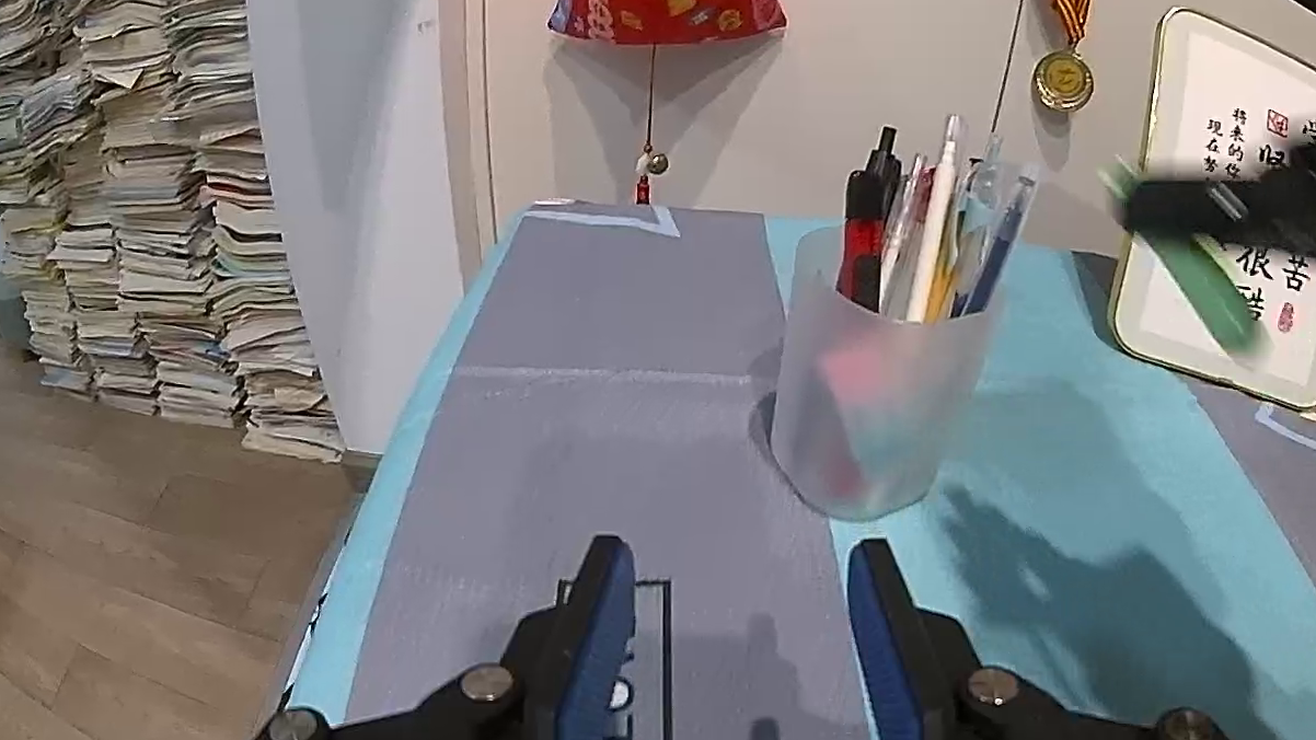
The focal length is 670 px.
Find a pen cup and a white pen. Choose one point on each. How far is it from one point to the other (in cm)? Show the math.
Pen cup: pixel (869, 391), depth ≈ 22.1 cm
White pen: pixel (943, 178), depth ≈ 23.4 cm
Difference across the image ≈ 8.5 cm
Depth difference = 23.4 - 22.1 = 1.3 cm
Straight-line distance = sqrt(difference across the image^2 + depth difference^2) = sqrt(8.5^2 + 1.3^2) = 8.6 cm
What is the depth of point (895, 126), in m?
0.630
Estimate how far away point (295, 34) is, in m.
0.474
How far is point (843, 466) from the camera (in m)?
0.244
